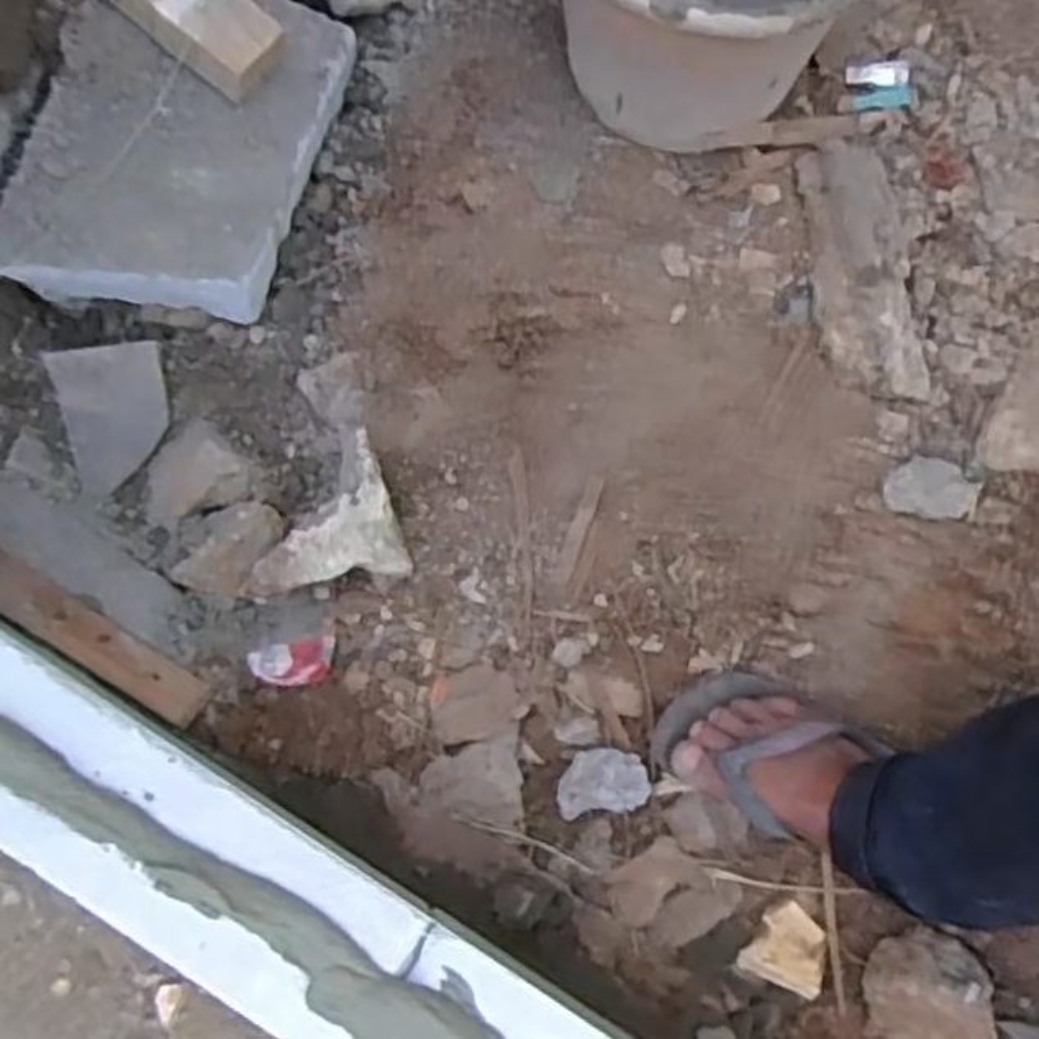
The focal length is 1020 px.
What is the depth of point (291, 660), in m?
0.85
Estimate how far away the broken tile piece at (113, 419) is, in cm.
88.9
